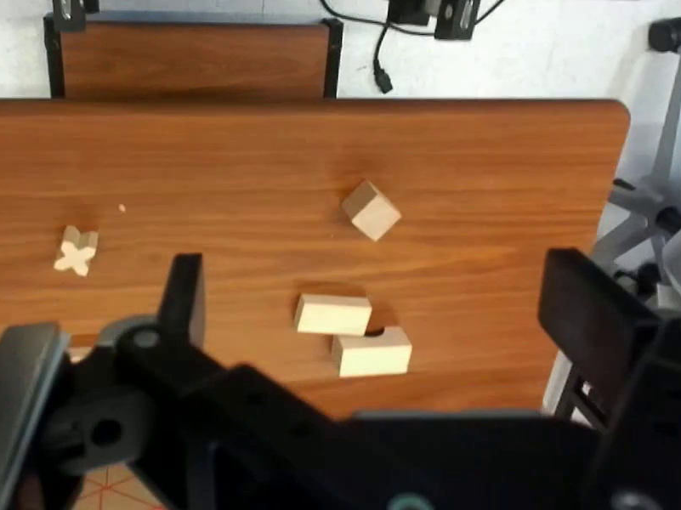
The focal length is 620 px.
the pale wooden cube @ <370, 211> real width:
4.1 centimetres
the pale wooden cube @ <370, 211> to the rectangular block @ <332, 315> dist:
10.6 centimetres
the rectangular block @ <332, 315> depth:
52.6 centimetres
